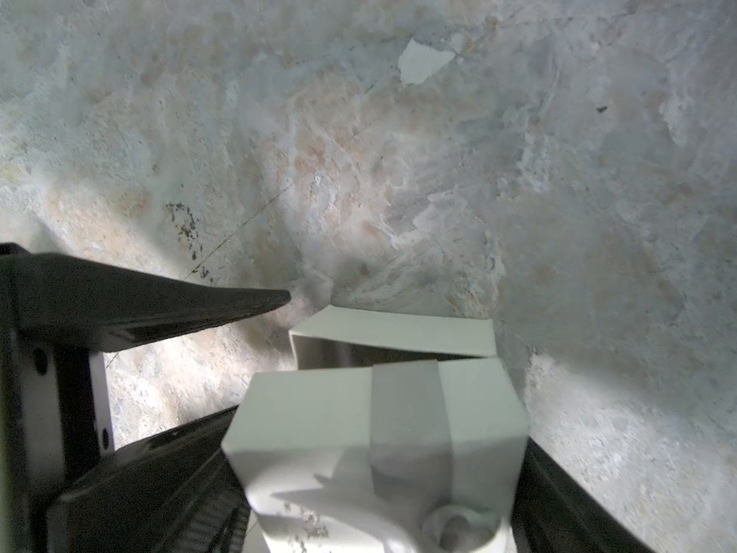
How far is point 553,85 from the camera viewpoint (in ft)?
0.344

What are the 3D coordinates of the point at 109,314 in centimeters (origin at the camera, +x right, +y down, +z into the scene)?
(-7.7, 1.1, 9.3)

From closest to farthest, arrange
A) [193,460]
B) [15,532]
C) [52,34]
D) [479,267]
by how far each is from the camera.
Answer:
[15,532], [193,460], [479,267], [52,34]

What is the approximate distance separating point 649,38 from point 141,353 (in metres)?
0.272

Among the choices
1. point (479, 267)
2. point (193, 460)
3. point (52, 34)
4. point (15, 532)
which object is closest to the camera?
point (15, 532)

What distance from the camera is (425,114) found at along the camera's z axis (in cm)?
11.9

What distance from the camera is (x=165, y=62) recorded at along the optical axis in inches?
6.08

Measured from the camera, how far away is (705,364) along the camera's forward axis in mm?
103

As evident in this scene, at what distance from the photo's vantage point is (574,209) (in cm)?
10.9

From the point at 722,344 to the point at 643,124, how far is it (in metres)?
0.072

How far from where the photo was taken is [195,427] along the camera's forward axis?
0.108 meters

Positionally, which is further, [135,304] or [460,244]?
[460,244]

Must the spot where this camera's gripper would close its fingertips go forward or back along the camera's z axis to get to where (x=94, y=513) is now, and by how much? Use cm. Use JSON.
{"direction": "back", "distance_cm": 1.8}

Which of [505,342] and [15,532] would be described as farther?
[505,342]

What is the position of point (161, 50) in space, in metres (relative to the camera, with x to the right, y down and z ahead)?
(-0.103, -0.105, 0.154)

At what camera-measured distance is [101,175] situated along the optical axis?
0.592ft

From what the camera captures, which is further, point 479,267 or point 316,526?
point 479,267

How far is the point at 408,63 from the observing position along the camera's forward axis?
0.388 feet

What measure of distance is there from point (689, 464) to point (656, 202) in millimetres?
87

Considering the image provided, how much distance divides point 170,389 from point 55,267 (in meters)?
0.127

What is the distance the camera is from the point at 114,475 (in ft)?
0.272

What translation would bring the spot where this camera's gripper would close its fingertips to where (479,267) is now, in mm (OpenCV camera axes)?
(42, -53, 26)

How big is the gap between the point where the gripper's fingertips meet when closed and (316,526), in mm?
23

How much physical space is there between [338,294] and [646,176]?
4.68 inches

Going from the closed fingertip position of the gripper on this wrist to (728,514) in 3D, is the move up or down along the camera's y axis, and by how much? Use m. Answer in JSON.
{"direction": "down", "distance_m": 0.028}

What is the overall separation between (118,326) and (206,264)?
73 mm

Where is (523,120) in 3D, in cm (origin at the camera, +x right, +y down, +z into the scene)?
(5.5, -5.2, 10.9)
